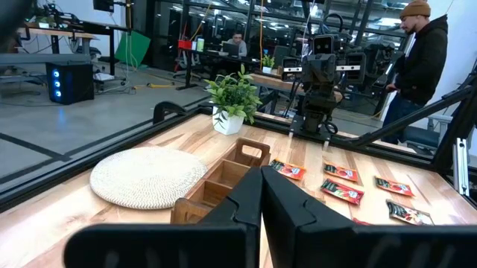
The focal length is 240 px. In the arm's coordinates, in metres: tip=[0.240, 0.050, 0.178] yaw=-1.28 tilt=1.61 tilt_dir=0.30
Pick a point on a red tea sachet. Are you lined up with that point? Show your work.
Red tea sachet: at (343, 192)
Spot straight below the gripper: below the image
Offset right in the image ≈ 0.230 m
Offset up in the image ≈ 0.332 m
Image right, in the arm's axes = (cos(yaw), sin(yaw)) = (cos(-1.28), sin(-1.28)) = (0.287, -0.958)
Image up, in the arm's axes = (-sin(yaw), cos(yaw)) = (0.958, 0.287)
Move = offset right × image right + offset up × image up = 0.230 × (0.287, -0.958) + 0.332 × (0.958, 0.287) = (0.384, -0.125) m
New position = tip + move = (0.240, 0.050) + (0.384, -0.125) = (0.624, -0.075) m
Length of the move = √(0.384² + (-0.125)²) = 0.404 m
Lined up (within 0.02 m)? 0.404 ≥ 0.02, so no
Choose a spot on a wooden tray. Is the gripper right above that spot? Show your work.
Wooden tray: at (226, 167)
Spot straight below the gripper: below the image
Offset right in the image ≈ -0.012 m
Offset up in the image ≈ 0.294 m
Image right, in the arm's axes = (cos(yaw), sin(yaw)) = (cos(-1.28), sin(-1.28)) = (0.287, -0.958)
Image up, in the arm's axes = (-sin(yaw), cos(yaw)) = (0.958, 0.287)
Move = offset right × image right + offset up × image up = -0.012 × (0.287, -0.958) + 0.294 × (0.958, 0.287) = (0.278, 0.096) m
New position = tip + move = (0.240, 0.050) + (0.278, 0.096) = (0.518, 0.146) m
Length of the move = √(0.278² + 0.096²) = 0.294 m
Lined up (within 0.02 m)? 0.294 ≥ 0.02, so no
